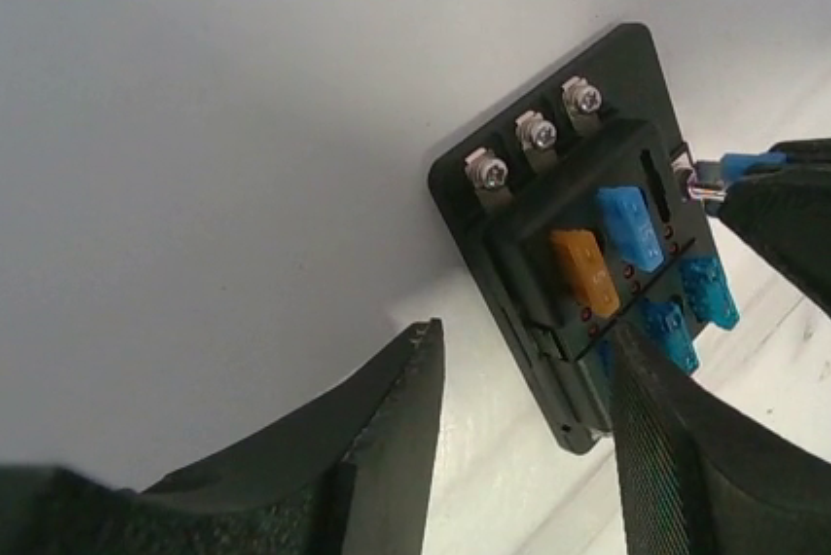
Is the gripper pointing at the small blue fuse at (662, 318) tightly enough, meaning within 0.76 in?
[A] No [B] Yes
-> [A] No
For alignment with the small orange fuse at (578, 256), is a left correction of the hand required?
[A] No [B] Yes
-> [A] No
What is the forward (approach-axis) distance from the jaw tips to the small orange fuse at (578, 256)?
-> 0.3 in
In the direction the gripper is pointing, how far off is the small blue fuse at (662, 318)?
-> 0.5 in
